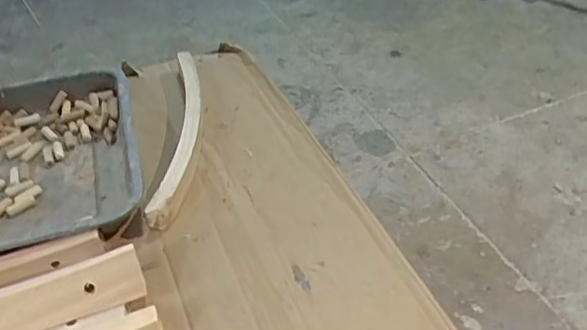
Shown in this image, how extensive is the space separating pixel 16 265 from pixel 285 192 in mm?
277

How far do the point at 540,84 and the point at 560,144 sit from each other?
31.7 cm

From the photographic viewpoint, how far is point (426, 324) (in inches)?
19.08

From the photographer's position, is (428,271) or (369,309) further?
(428,271)

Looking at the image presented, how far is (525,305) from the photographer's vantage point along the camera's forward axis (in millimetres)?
1402

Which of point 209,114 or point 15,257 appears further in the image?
point 209,114

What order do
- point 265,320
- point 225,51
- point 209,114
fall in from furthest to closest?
point 225,51, point 209,114, point 265,320

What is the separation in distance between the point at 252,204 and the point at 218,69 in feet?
0.91

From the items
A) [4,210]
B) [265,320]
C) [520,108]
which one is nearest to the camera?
[265,320]

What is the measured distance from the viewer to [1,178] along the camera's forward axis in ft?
2.12

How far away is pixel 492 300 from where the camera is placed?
140.7 cm

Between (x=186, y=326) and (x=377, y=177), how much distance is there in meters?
1.34

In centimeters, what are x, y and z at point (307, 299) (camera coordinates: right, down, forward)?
(1.3, 12.4, 51.2)

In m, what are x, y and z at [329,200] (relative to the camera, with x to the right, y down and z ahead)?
(0.038, 0.038, 0.593)

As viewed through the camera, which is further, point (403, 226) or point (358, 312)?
point (403, 226)

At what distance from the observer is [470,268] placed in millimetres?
1483

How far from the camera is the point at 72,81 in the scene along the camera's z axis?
73.6 cm

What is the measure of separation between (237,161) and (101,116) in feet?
0.66

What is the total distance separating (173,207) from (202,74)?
9.75 inches

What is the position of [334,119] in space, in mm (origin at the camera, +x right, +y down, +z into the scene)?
(153, -167, 2049)

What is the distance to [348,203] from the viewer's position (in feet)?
1.92

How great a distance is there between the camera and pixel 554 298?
1.42 meters

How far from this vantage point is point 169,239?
1.897 ft
